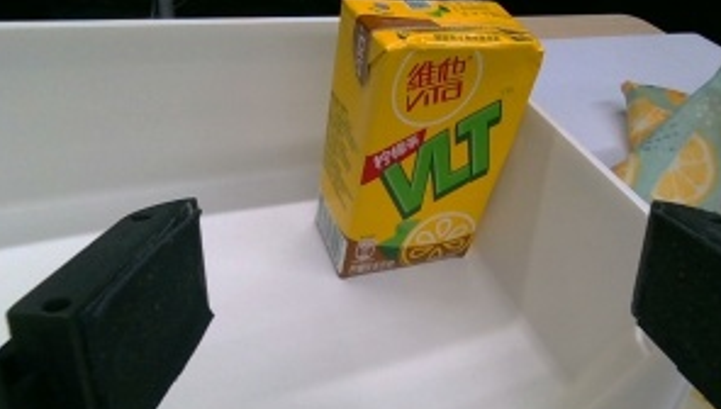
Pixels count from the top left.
**Question:** Determine whether point x=88, y=222 is positioned farther from the camera than point x=256, y=376. (Y/N)
**Answer:** Y.

**Question:** What depth does the camera see point x=49, y=83 at?
**Answer:** 21.4 centimeters.

**Question:** What's the range from the camera to point x=132, y=283?
**Answer:** 7.7 centimeters.

**Question:** what depth is point x=157, y=344 at
**Answer:** 8.3 centimeters.

**Question:** the depth at point x=369, y=188?
**Answer:** 19.9 centimeters.

